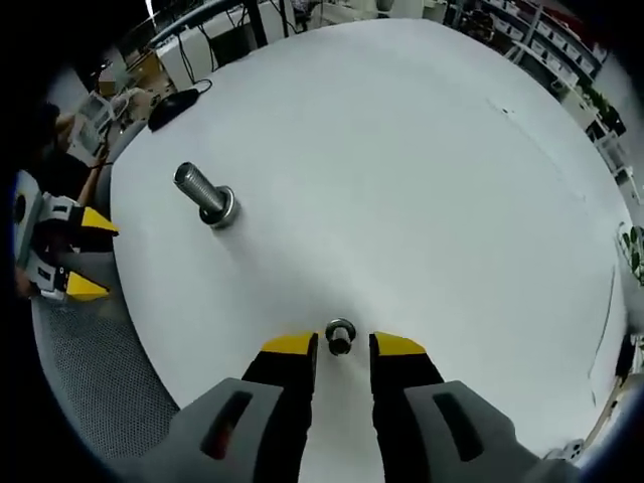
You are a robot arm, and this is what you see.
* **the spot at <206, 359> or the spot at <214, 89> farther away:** spot at <214, 89>
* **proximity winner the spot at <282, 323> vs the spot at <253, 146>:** spot at <282, 323>
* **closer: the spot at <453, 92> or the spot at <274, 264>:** spot at <274, 264>
